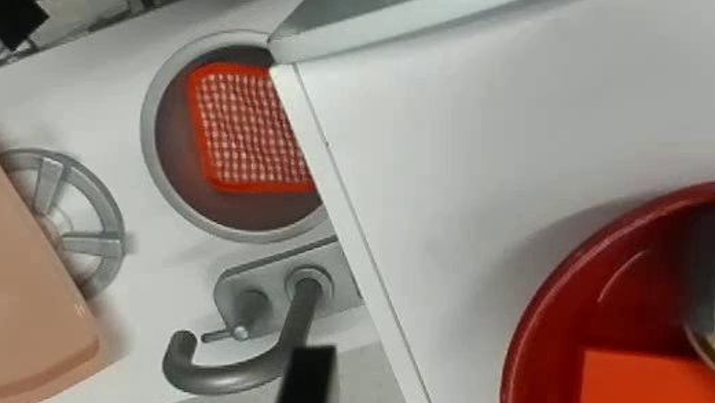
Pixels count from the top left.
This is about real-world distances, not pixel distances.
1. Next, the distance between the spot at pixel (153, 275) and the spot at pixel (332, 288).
I get 0.146 meters.
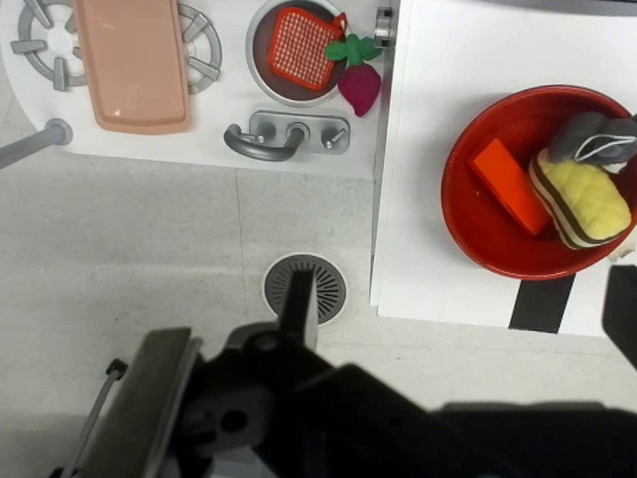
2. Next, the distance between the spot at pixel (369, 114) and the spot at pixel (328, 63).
I get 0.101 meters.
